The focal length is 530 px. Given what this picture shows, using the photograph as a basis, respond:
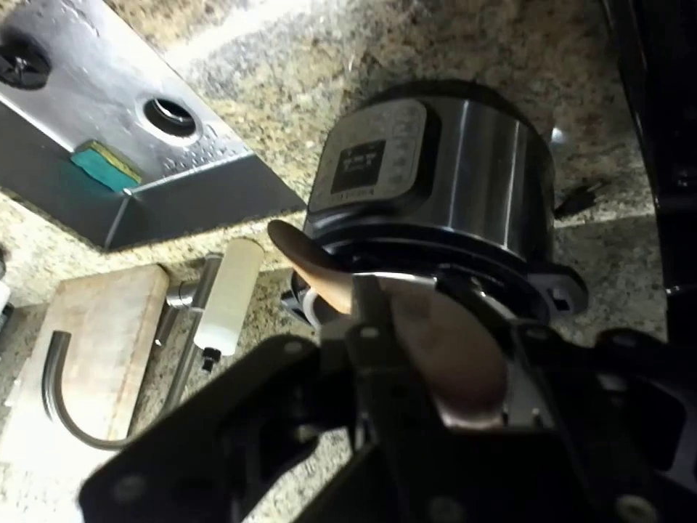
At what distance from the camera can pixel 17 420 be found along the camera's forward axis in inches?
40.05

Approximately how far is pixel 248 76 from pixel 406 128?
0.664ft

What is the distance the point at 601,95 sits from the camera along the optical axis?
0.48 metres

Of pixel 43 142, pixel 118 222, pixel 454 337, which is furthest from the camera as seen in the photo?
pixel 118 222

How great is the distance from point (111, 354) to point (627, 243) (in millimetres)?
837

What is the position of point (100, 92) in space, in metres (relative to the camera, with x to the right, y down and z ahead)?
(-0.385, -0.262, 0.808)

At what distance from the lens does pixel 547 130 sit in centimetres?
53.1

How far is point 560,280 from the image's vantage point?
16.11 inches

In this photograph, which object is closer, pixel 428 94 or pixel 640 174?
pixel 428 94

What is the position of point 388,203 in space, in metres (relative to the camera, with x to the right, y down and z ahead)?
(0.030, -0.044, 0.408)

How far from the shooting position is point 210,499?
8.2cm

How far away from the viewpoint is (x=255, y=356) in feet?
0.38

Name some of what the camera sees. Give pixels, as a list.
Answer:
- spoon [327,282]

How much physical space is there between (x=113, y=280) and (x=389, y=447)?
3.579 ft

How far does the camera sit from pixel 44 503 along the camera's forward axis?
0.93 m

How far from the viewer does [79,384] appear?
96.1 centimetres

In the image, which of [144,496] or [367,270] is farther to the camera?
[367,270]

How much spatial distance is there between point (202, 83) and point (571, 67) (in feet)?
1.17
